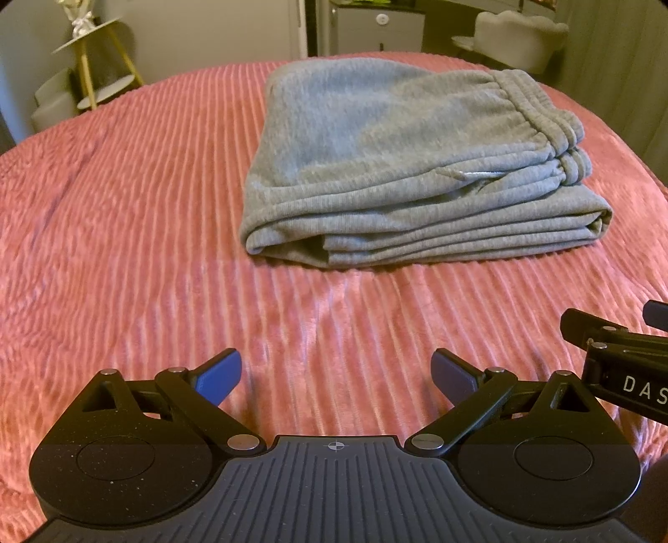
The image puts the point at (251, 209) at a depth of 24 cm.
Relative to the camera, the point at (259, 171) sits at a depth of 25 cm.
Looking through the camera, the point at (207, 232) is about 26 cm away.
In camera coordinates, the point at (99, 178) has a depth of 33 cm.
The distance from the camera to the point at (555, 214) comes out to 23 cm.
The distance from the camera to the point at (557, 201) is 23 cm.
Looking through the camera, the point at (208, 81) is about 45 cm away.
